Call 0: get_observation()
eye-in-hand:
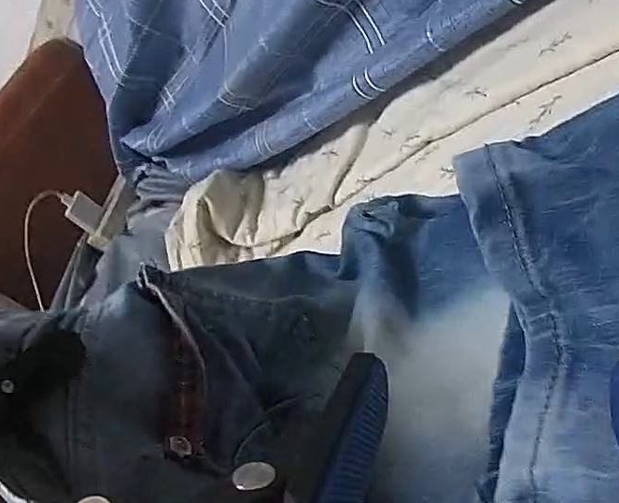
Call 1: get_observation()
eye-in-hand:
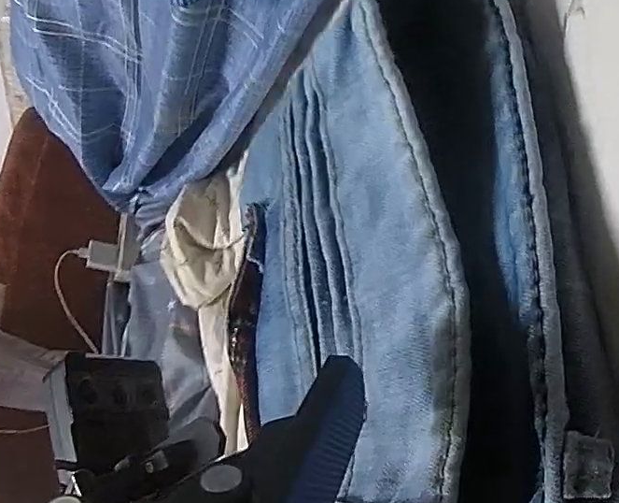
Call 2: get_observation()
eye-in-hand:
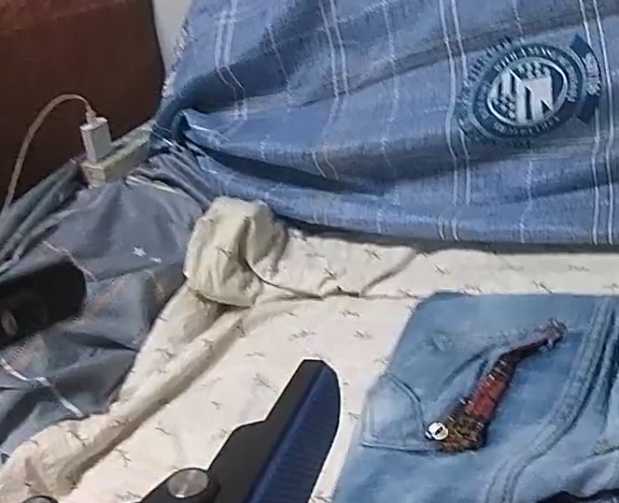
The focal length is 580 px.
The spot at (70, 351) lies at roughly 558 mm from the camera.
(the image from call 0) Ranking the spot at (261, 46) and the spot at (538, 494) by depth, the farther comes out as the spot at (261, 46).
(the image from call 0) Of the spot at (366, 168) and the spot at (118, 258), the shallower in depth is the spot at (366, 168).
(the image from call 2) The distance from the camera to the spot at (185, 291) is 635 mm.
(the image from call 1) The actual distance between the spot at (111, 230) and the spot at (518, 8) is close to 1163 mm.
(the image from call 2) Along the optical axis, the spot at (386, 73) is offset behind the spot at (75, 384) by 134 mm.
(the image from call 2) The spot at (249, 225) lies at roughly 653 mm from the camera.
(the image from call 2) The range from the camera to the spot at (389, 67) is 662 mm.
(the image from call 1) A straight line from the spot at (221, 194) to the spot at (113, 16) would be 253 mm long.
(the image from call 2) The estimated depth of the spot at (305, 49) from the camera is 719 mm.
